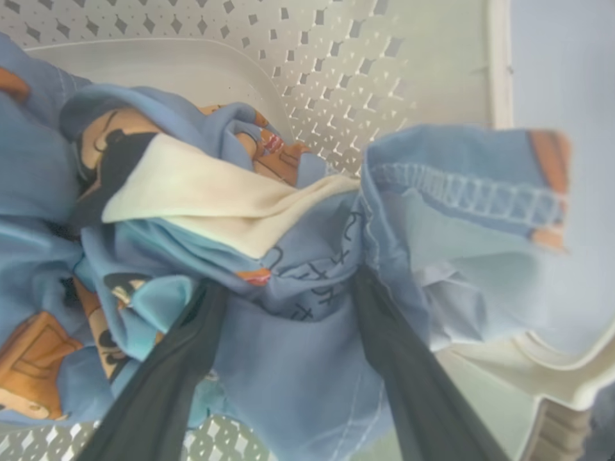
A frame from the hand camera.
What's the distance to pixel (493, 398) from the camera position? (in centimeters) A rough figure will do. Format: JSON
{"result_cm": 25}
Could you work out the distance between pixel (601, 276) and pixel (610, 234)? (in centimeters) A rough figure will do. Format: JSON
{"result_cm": 4}
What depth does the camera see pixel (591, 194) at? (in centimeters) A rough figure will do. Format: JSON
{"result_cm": 26}
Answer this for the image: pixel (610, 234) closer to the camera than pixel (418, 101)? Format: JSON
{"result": false}
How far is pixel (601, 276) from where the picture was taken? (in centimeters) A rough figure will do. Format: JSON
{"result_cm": 28}
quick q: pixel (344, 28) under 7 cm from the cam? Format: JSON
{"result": false}
